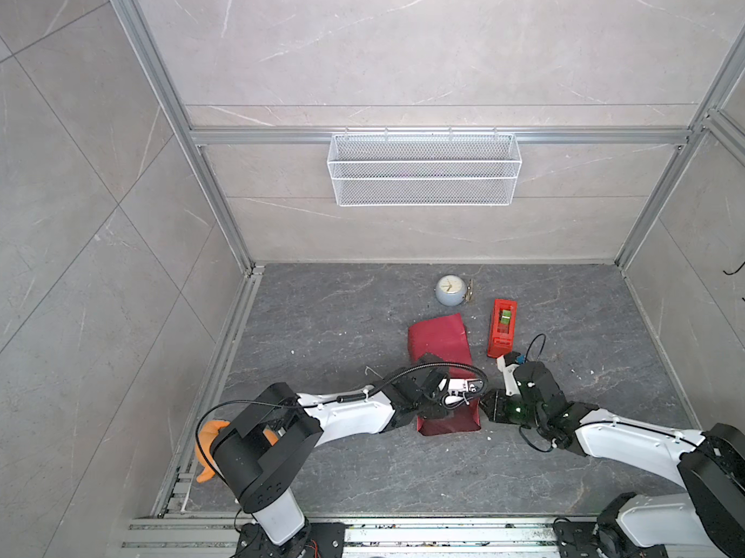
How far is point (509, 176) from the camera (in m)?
0.901
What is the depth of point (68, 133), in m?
0.631
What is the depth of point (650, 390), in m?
0.959
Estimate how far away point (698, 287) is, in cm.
95.5
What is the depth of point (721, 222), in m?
0.871
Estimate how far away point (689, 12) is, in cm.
76.3
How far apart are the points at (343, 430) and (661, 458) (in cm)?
42.0
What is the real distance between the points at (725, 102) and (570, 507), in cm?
92.7
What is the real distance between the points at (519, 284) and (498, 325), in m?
0.228
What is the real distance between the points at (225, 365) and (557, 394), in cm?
81.8
